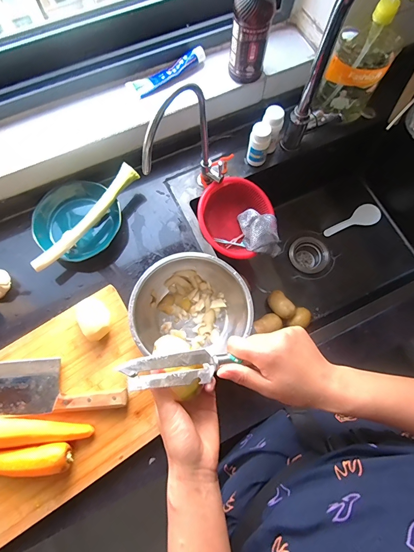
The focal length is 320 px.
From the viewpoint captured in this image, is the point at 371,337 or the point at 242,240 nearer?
the point at 371,337

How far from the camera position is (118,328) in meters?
0.572

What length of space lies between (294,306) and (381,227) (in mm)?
360

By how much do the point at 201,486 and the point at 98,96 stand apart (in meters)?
0.697

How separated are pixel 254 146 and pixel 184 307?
35.8 centimetres

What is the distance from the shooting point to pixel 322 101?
0.703 metres

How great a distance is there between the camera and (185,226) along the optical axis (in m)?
0.659

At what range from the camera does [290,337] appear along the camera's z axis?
1.159ft

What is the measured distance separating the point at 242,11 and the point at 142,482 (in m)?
0.807

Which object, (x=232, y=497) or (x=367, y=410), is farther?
(x=232, y=497)

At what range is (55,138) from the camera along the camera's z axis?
62.6 centimetres

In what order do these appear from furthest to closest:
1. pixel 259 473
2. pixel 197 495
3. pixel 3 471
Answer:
pixel 3 471
pixel 259 473
pixel 197 495

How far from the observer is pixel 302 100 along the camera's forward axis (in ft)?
2.019

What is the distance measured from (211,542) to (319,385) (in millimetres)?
181

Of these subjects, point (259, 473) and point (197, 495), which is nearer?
point (197, 495)

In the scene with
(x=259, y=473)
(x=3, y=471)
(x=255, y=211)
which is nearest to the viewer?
(x=259, y=473)

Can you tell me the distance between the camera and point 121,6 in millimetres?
623

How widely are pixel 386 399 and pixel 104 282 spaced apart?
19.43 inches

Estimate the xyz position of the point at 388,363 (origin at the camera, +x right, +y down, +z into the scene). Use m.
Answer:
(0.331, 0.160, 0.579)

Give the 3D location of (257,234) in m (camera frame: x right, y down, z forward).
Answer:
(0.104, -0.086, 0.657)

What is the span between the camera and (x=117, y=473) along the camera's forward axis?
50.8 cm

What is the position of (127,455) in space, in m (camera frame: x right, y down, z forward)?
(-0.128, 0.287, 0.507)

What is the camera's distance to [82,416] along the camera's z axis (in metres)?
0.513
